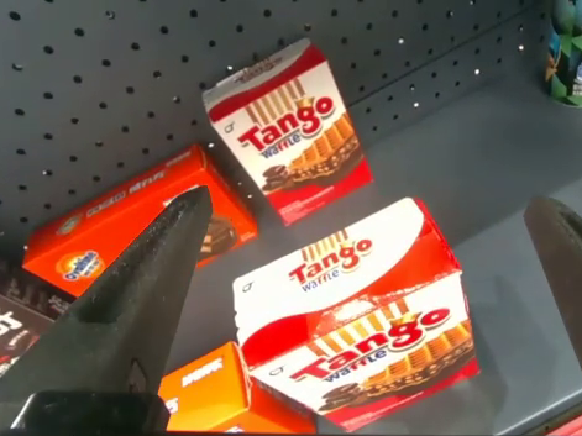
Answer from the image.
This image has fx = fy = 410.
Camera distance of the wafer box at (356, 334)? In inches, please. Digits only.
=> 7
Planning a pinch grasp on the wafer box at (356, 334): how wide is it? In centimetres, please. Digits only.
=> 9
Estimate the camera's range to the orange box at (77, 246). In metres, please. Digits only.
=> 0.34
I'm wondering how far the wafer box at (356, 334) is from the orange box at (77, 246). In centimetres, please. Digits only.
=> 28
